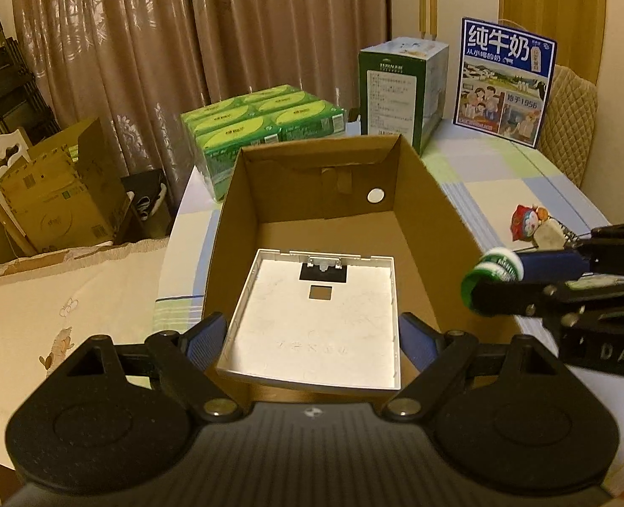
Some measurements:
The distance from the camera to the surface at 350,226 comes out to 0.447 m.
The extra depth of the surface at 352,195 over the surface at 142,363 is 0.351 m.
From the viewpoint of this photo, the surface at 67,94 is 1.121 m away.
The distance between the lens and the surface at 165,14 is 0.991 m.
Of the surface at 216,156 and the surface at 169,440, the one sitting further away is the surface at 216,156.
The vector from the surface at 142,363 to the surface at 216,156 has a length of 0.422 m.
